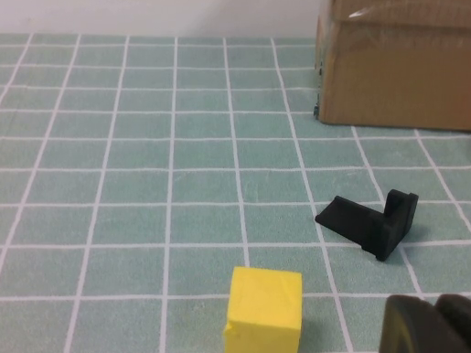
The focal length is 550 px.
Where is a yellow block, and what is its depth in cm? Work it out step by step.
Position in the image: (264, 317)
Edges: (227, 312), (302, 322)
Span in pixels = √((302 − 227)² + (322 − 312)²) = 76 px
Physical span ≈ 3.5 cm
Depth = focal length × physical span ÷ span in pixels = 550 × 3.5 ÷ 76 = 25.3 cm
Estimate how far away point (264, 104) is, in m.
0.470
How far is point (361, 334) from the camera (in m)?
0.292
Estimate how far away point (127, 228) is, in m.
0.352
